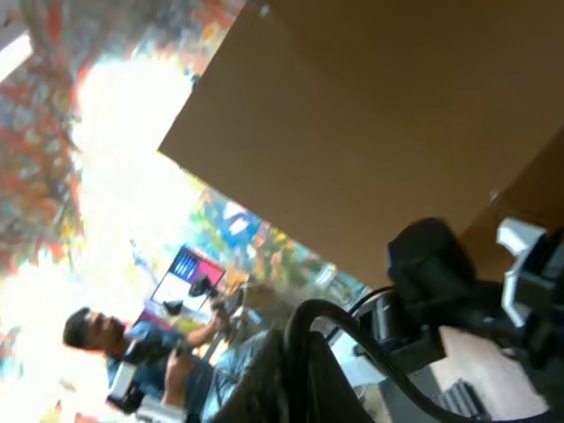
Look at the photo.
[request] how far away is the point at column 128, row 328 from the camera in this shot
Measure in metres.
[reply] The distance from the camera to the point at column 128, row 328 is 1.78 metres.
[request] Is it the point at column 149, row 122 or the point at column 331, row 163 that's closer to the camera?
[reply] From the camera's viewpoint, the closer of the point at column 149, row 122 and the point at column 331, row 163 is the point at column 331, row 163.
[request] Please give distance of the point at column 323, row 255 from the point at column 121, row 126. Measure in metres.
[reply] As the crow flies, the point at column 323, row 255 to the point at column 121, row 126 is 1.85 metres.
